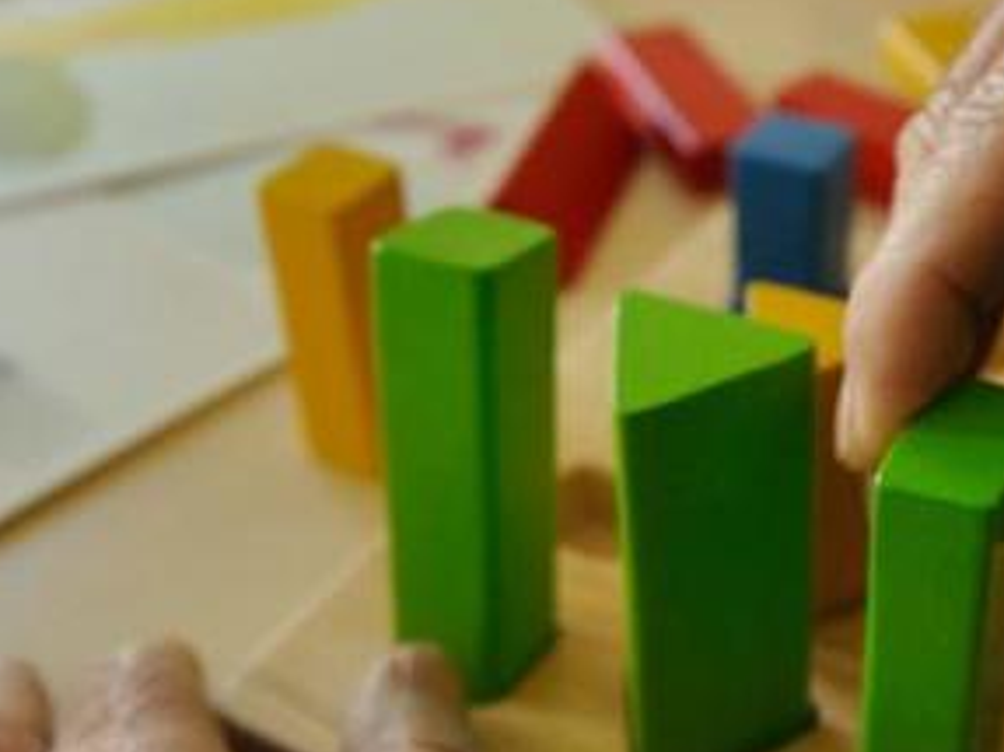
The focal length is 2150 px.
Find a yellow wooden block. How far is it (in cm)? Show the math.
Position in the image: (830, 477)
Endpoints: (799, 288), (851, 606)
Size in the image = √((851 − 799)² + (606 − 288)²) = 322 px
Actual size ≈ 5.7 cm
Distance from the camera = focal length × actual size ÷ size in the image = 2150 × 5.7 ÷ 322 = 38.1 cm
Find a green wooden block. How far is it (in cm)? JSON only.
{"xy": [939, 638], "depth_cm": 31.3}
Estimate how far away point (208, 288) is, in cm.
49.4
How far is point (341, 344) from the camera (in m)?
0.419
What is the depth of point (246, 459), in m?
0.445
